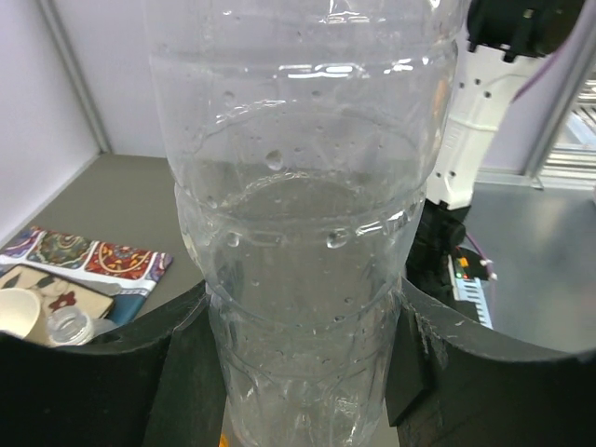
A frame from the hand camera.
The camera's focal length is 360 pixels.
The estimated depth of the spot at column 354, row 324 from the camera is 0.105 m.
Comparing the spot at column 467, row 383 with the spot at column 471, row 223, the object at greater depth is the spot at column 471, row 223.
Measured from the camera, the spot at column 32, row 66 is 0.714 m away.
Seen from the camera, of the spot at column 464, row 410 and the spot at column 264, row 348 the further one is the spot at column 264, row 348.
